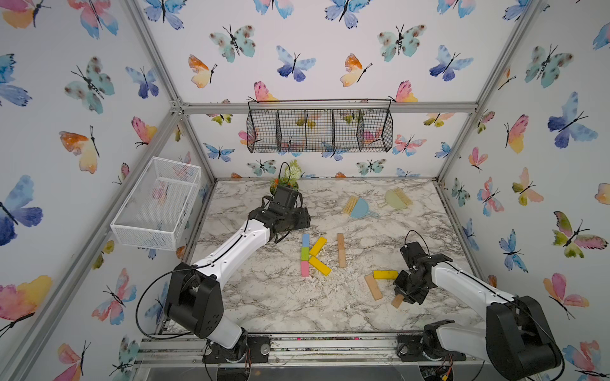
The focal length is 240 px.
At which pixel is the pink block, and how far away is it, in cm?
(304, 266), 93.1 cm
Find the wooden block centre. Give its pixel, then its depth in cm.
(375, 291), 86.7 cm
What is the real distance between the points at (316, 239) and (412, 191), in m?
0.55
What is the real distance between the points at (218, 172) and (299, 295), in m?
0.77
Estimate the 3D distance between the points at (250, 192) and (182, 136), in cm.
37.6
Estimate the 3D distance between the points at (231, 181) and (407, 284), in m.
0.95
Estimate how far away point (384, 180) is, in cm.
123.8
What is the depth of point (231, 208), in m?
1.12
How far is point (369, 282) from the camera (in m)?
0.89
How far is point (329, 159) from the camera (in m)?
1.19
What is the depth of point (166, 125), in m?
0.86
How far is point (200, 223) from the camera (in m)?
1.12
